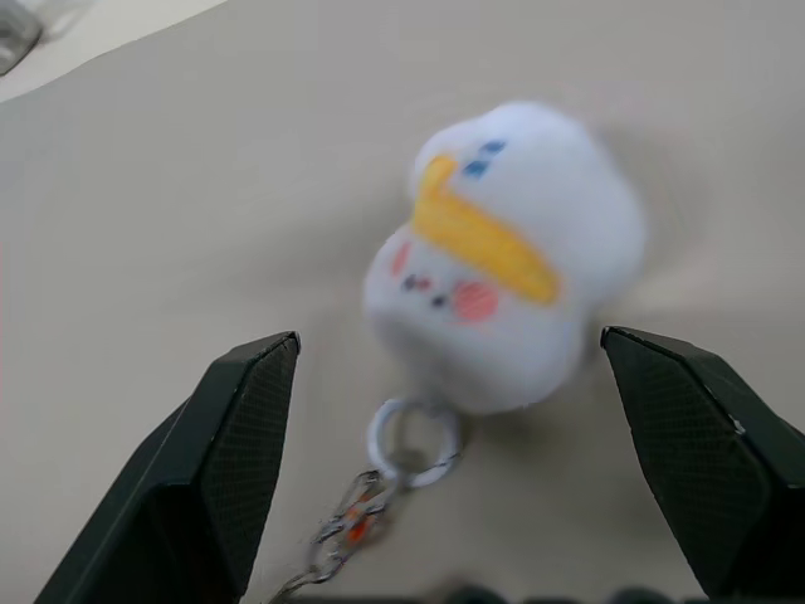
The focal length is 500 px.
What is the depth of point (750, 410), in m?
0.068
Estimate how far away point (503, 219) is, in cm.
10.2
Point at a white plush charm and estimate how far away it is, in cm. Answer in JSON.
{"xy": [502, 266], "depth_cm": 10.1}
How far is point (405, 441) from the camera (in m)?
0.127
